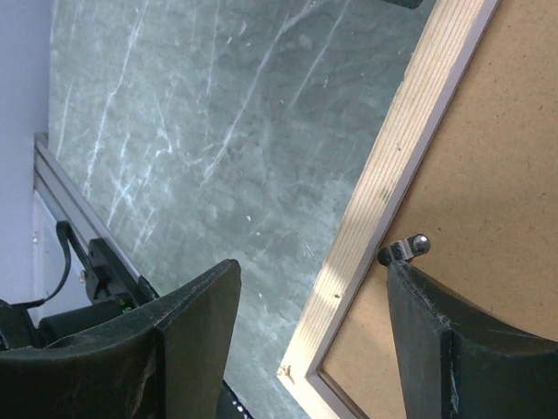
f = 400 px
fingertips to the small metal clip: 0.035 metres
